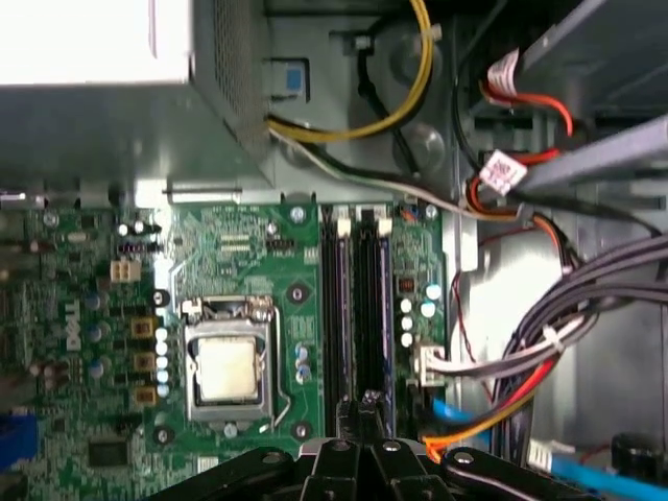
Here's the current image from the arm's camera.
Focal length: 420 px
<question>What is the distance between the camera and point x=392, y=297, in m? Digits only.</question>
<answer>0.205</answer>
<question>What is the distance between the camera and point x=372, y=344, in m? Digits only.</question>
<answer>0.221</answer>
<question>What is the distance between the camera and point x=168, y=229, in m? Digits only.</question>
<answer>0.223</answer>
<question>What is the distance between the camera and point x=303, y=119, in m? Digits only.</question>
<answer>0.236</answer>
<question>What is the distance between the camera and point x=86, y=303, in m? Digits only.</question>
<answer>0.214</answer>
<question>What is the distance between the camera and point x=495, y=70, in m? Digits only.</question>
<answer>0.173</answer>
